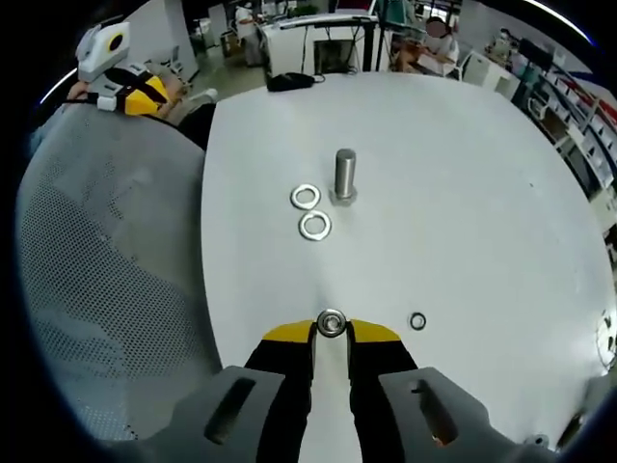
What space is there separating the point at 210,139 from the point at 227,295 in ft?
0.965

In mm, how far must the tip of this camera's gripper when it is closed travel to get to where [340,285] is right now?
64

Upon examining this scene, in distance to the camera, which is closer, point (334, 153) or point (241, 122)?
point (334, 153)

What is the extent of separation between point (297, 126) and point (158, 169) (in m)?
0.230

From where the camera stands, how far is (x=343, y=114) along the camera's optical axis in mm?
325

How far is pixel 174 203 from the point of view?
0.228 m

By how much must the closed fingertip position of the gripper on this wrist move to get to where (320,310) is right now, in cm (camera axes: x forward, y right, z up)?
(5.4, -1.4, -1.6)

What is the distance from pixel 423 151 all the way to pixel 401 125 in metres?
0.073

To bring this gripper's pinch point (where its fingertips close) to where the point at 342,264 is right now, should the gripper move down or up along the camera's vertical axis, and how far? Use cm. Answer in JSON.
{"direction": "up", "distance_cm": 2.4}

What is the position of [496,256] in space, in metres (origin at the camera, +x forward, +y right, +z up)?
(0.196, 0.226, -0.030)

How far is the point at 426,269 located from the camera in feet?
0.639

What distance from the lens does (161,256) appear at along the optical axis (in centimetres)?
19.1

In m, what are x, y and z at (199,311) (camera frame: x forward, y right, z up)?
(0.191, -0.142, -0.089)

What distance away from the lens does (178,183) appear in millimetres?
241

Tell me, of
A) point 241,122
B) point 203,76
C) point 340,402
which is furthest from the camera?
point 203,76

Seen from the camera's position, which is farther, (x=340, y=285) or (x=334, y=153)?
(x=334, y=153)

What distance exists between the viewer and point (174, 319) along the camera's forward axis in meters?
0.173

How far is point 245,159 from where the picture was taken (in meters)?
0.277

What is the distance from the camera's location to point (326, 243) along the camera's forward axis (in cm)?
21.2

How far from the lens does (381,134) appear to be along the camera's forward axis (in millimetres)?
295

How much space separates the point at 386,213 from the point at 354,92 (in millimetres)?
326

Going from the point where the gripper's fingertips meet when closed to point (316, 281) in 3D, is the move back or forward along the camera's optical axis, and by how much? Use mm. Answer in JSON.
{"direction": "forward", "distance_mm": 66}

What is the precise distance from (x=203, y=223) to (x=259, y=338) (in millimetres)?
156

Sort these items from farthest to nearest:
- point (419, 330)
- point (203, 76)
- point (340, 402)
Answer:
point (203, 76)
point (419, 330)
point (340, 402)

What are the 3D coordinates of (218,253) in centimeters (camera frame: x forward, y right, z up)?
(21.0, -11.9, -2.3)

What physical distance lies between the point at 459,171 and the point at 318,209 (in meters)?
0.231

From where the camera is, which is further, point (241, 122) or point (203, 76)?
point (203, 76)
